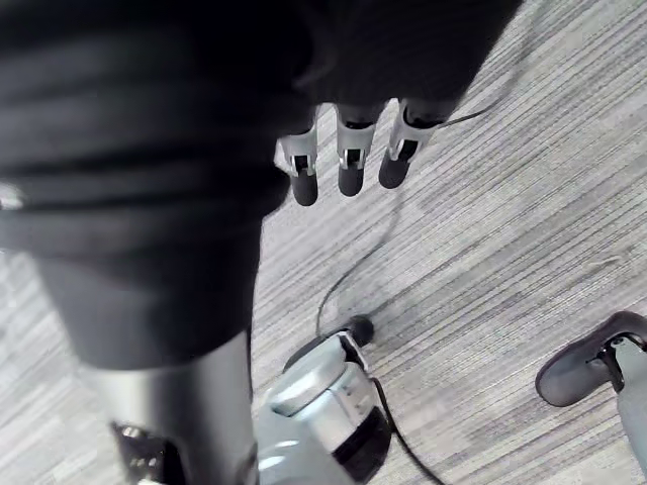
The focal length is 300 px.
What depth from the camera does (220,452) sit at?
0.100 metres

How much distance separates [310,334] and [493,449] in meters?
0.416

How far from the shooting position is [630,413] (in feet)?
1.283

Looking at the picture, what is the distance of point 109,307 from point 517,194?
647 mm

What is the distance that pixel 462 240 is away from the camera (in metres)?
0.571

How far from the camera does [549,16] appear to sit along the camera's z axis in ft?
1.732

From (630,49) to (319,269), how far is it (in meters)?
0.675

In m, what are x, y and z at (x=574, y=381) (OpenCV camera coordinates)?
(0.457, 0.224, 0.533)

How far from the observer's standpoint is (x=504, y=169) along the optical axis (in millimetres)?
553

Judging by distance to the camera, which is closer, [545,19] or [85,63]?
[85,63]

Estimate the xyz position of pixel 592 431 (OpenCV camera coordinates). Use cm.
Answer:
(51.7, 33.1, 55.7)

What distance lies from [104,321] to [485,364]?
658 millimetres

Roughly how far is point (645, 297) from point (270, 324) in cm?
69.3

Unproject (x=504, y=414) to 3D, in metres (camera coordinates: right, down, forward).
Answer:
(0.357, 0.303, 0.574)

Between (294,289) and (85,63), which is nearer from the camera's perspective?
(85,63)

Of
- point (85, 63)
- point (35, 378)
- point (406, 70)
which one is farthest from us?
point (35, 378)

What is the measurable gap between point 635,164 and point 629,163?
0.034 feet

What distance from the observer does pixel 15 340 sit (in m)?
0.807

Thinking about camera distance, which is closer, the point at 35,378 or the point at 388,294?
the point at 388,294

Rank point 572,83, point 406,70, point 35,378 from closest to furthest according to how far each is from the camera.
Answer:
point 406,70
point 572,83
point 35,378

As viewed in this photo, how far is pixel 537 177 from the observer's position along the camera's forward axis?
0.545 meters

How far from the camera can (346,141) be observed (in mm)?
144

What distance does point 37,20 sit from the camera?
39 millimetres
